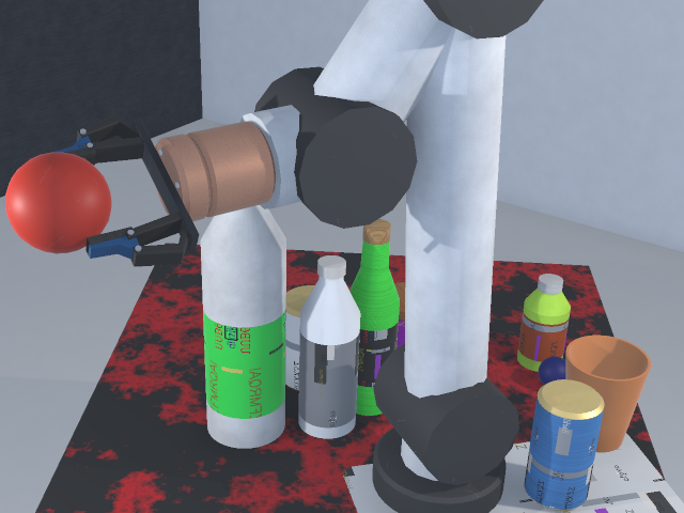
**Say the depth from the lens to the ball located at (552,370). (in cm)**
119.1 centimetres

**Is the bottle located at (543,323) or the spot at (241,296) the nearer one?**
the spot at (241,296)

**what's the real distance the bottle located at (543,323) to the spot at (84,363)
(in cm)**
174.7 centimetres

